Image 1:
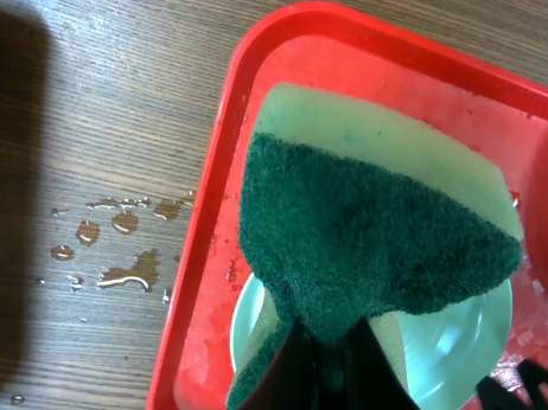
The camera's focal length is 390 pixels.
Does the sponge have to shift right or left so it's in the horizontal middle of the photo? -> left
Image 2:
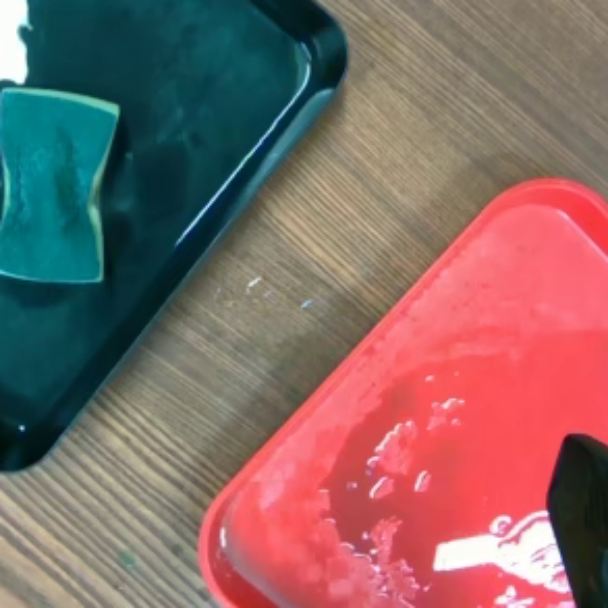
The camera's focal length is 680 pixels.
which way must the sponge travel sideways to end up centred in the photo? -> right
